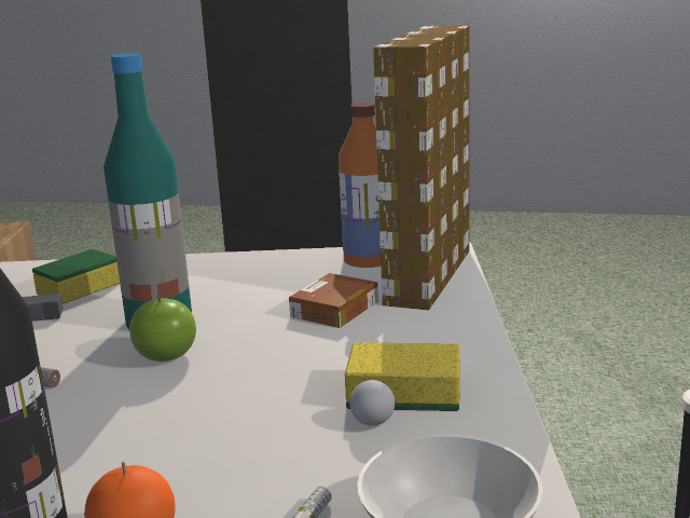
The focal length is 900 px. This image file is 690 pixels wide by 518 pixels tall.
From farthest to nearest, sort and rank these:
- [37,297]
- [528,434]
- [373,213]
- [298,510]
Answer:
1. [373,213]
2. [37,297]
3. [528,434]
4. [298,510]

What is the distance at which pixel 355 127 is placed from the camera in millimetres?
1128

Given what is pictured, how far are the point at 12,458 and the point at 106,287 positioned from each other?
569 millimetres

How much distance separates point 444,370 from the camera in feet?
2.653

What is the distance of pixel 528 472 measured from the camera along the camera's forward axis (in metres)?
0.654

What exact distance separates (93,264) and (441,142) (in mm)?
457

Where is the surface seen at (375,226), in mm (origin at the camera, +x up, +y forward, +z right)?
(42, 1150, 39)

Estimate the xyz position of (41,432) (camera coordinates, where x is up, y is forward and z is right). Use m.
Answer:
(-0.116, 0.603, -0.204)

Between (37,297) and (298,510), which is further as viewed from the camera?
(37,297)

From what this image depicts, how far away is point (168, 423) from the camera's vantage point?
2.677ft

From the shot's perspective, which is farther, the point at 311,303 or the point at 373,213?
the point at 373,213

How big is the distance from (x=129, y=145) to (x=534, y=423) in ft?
1.627

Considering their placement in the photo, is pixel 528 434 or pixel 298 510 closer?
pixel 298 510

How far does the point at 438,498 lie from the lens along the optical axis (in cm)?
68.3

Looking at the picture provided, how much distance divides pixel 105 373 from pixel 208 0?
5.155ft

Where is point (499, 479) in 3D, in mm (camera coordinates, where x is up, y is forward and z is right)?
(-166, 676, 116)

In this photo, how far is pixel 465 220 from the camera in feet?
3.831

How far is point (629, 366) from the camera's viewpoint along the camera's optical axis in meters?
2.787

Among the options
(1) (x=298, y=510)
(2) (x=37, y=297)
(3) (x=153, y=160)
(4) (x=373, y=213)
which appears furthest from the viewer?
(4) (x=373, y=213)

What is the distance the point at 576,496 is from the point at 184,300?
1.468 m

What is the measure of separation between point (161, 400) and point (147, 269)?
0.177 m

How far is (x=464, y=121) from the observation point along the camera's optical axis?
1.118m

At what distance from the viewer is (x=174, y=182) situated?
0.974m
